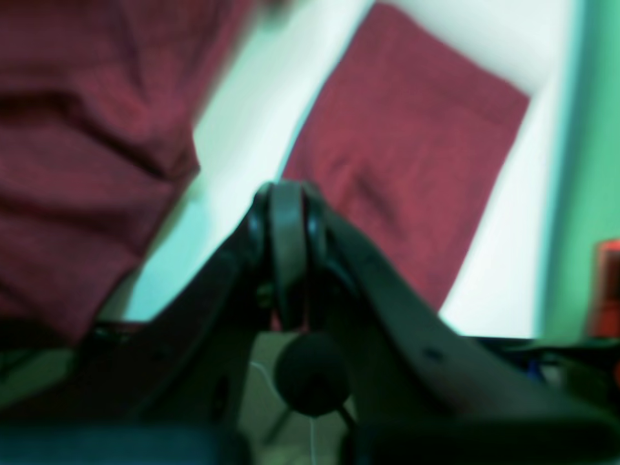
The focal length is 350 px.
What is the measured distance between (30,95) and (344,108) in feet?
0.45

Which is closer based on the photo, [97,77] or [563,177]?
[97,77]

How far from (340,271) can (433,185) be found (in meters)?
0.13

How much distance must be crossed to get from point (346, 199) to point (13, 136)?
0.482 feet

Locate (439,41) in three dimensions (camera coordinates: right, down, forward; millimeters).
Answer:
(68, -100, 187)

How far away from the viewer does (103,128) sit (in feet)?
0.47

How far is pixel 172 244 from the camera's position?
0.16 meters

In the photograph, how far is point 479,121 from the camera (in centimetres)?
19.4

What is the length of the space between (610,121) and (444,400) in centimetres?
24.7

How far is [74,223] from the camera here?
0.15m

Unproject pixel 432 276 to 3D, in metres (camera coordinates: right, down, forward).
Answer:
(0.064, 0.023, 0.188)

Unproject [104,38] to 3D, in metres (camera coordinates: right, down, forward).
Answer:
(-0.088, -0.083, 0.148)

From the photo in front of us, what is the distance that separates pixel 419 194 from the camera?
187mm

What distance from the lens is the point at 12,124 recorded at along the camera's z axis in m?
0.14

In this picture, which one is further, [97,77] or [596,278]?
[596,278]

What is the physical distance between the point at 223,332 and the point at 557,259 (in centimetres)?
20.9

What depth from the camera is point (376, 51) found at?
7.12 inches

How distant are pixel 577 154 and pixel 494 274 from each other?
0.09 metres

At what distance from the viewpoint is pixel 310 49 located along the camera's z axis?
0.559 ft

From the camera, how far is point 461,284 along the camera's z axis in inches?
7.54
